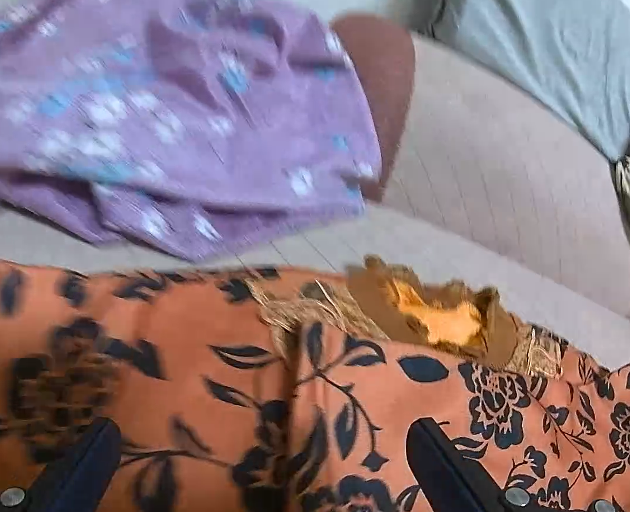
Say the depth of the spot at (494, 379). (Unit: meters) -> 0.213
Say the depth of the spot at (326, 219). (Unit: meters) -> 0.329
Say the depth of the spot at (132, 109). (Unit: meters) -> 0.216
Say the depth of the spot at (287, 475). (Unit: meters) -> 0.139
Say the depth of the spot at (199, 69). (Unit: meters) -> 0.254
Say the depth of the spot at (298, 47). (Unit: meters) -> 0.333
